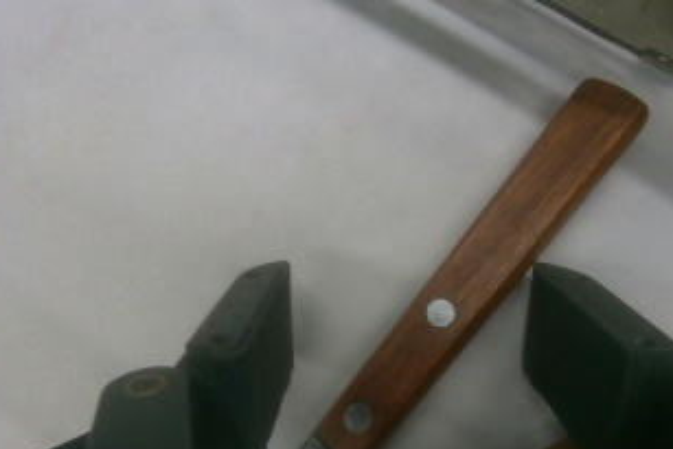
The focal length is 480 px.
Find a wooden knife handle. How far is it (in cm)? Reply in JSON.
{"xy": [500, 252], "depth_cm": 9.9}
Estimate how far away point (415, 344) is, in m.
0.098
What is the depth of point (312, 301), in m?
0.112
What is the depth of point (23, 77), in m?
0.122
